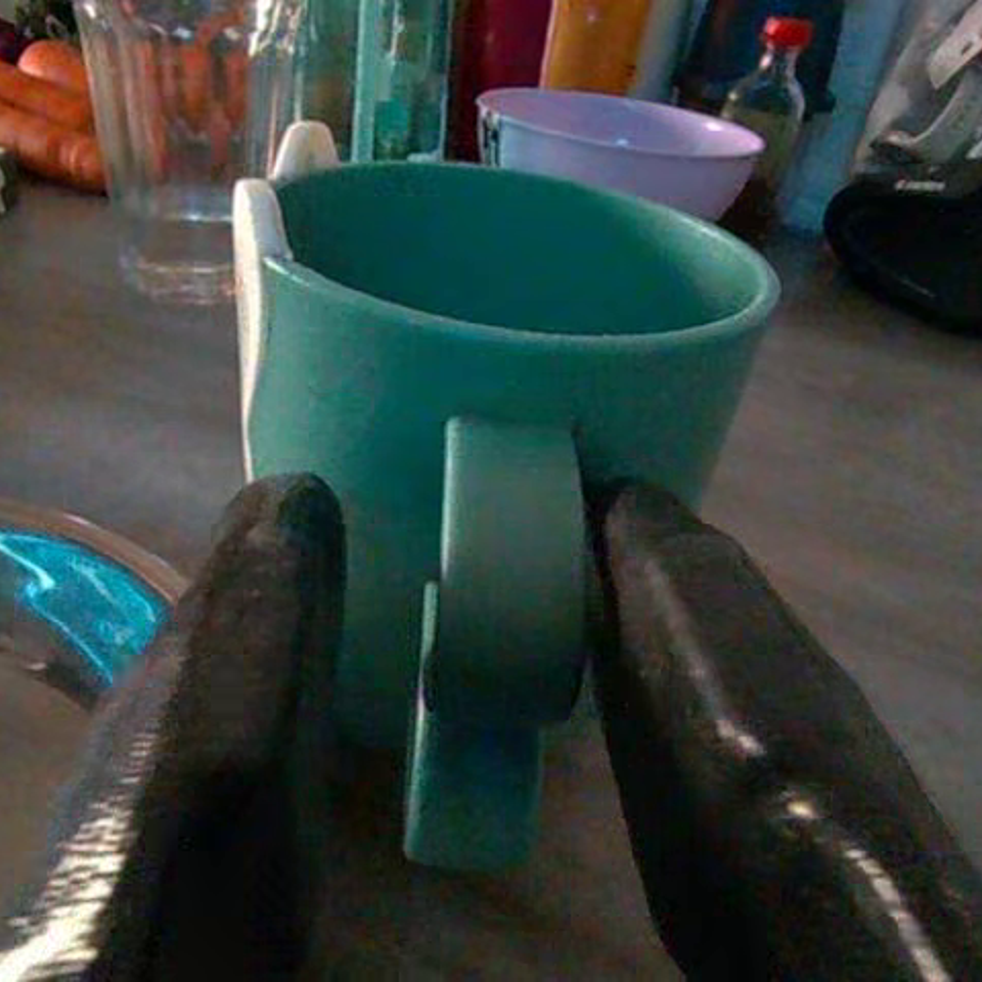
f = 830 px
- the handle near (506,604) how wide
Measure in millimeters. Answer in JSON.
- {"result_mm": 16}
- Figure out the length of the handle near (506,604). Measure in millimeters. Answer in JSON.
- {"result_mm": 52}
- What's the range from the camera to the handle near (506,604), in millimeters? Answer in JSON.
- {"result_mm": 79}
